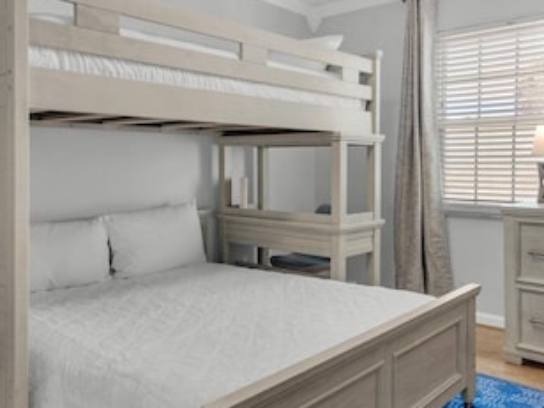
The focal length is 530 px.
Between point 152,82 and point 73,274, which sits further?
point 73,274

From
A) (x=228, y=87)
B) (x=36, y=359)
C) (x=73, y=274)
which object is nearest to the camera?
(x=36, y=359)

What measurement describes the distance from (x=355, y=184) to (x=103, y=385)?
117 inches

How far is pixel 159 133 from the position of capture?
146 inches

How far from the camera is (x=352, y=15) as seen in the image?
4.34 m

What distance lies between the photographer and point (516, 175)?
11.5ft

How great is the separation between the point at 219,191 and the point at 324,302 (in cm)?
172

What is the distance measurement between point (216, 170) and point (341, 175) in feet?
3.69

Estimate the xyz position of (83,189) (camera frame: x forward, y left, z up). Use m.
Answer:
(3.38, 1.08, 0.09)

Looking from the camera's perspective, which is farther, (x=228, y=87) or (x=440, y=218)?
(x=440, y=218)

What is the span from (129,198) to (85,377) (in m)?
1.84

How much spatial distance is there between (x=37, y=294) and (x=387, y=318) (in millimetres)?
1720

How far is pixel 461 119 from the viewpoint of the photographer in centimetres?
378

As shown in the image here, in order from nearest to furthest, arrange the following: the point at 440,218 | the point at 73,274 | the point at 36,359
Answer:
the point at 36,359 → the point at 73,274 → the point at 440,218

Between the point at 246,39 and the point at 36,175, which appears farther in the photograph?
the point at 36,175

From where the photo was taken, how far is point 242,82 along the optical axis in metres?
2.57

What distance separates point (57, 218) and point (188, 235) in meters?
0.73

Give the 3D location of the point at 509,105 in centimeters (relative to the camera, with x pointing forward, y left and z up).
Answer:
(351, -167, 69)

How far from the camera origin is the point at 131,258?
3.22 meters

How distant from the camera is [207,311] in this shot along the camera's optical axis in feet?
7.96

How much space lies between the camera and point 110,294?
2.79 meters

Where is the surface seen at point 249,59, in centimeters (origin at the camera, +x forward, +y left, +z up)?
(260, 9, 70)

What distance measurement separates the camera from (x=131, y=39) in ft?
7.15
